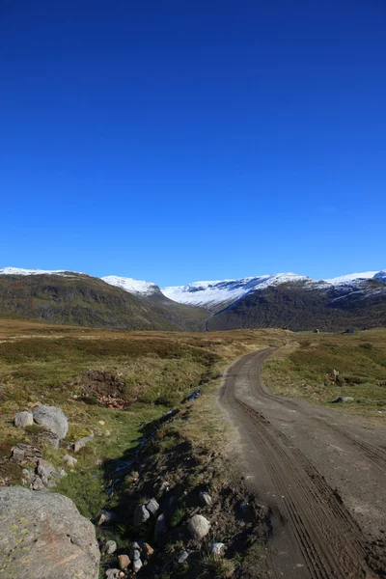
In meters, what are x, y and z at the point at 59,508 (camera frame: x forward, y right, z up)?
(9.48, -3.89, -6.37)

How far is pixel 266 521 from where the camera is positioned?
955cm

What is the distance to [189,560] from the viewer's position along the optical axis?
873cm

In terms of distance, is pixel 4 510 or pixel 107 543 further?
pixel 107 543

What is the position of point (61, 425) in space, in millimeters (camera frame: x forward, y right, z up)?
(18797, -7610, -7833)

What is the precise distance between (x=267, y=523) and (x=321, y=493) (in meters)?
2.46

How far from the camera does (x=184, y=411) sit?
24.3 meters

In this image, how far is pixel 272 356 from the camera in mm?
62156

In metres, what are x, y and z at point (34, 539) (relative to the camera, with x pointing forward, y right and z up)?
(8.02, -3.91, -6.17)

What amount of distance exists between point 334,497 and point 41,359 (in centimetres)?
4177

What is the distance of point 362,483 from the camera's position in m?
11.2

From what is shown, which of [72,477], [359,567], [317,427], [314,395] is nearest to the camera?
[359,567]

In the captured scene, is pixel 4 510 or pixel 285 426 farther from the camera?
pixel 285 426

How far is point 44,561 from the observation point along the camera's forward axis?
24.8 ft

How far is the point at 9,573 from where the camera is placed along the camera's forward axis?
696 centimetres

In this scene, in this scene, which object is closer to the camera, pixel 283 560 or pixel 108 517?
pixel 283 560

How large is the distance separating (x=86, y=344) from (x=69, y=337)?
11176mm

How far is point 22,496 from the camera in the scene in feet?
30.8

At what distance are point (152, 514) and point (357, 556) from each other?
694cm

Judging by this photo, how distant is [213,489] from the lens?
11703 millimetres

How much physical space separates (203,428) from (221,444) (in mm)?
3104

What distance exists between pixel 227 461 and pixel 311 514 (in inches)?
184

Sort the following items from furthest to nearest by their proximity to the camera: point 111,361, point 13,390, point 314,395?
1. point 111,361
2. point 314,395
3. point 13,390
